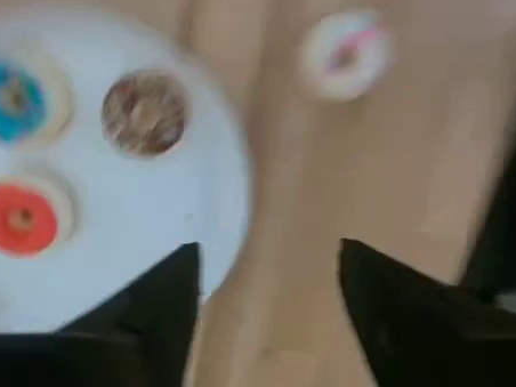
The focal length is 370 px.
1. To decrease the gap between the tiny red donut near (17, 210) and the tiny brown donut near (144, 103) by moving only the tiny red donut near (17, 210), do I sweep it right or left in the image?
right
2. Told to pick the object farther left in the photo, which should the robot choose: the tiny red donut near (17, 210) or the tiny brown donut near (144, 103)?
the tiny red donut
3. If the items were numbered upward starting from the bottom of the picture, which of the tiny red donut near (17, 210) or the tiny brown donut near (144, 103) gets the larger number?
the tiny brown donut
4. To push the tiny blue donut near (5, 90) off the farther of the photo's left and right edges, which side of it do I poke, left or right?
left
